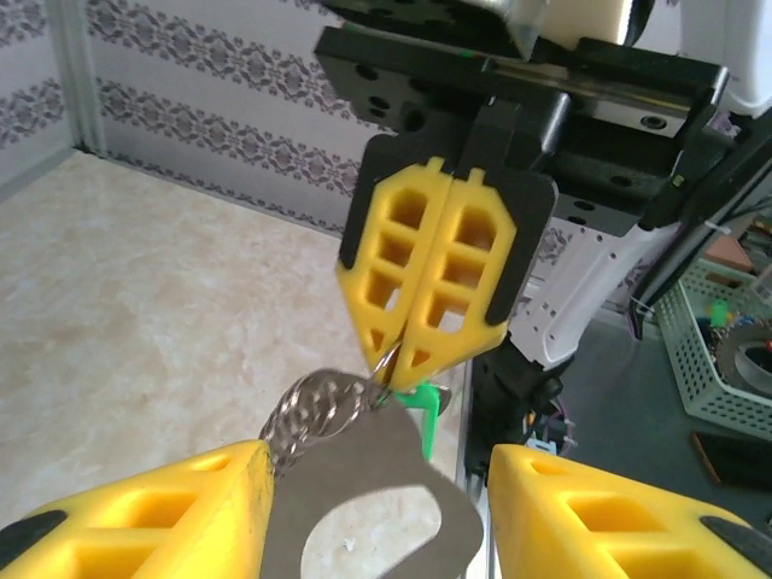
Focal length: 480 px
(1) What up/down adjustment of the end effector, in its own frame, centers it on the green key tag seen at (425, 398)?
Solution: Down 24 mm
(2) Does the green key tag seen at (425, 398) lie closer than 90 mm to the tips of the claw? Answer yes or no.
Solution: Yes
